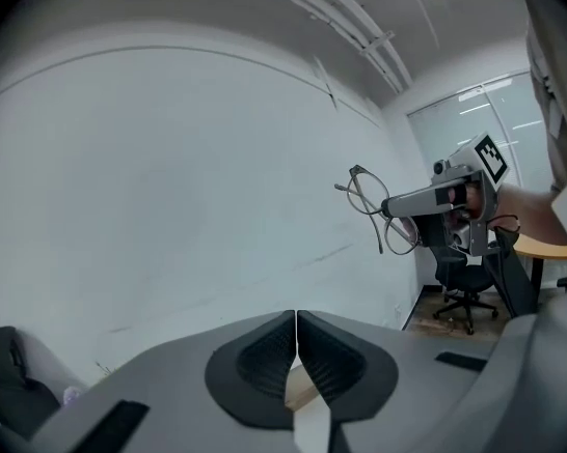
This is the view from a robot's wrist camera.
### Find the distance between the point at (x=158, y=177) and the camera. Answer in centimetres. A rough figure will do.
37

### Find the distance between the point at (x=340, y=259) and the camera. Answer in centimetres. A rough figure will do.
69

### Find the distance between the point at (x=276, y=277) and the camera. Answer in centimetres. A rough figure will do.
51

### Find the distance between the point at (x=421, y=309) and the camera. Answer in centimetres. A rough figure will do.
123

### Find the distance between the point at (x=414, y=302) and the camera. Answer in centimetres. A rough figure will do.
122

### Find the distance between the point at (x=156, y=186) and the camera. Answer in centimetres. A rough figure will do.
37

